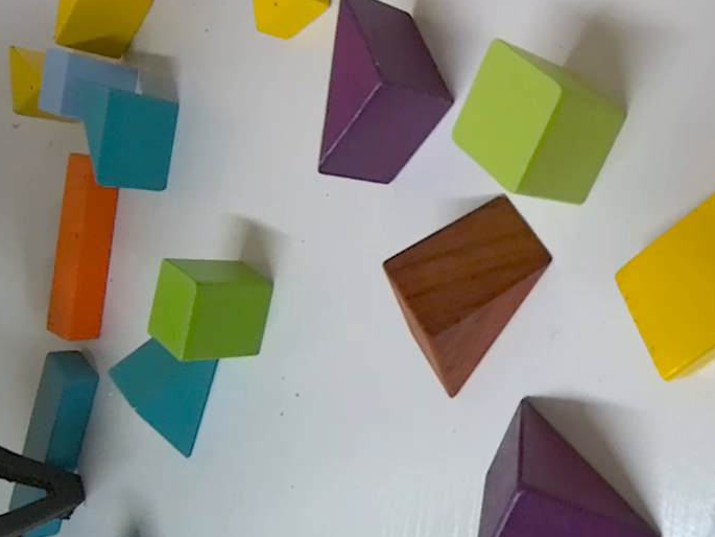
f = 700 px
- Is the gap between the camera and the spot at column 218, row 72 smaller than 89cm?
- yep
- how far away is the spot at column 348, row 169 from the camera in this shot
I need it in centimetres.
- approx. 25.2cm
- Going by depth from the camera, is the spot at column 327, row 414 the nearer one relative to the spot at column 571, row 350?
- nope
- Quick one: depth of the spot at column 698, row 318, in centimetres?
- approx. 15.0cm
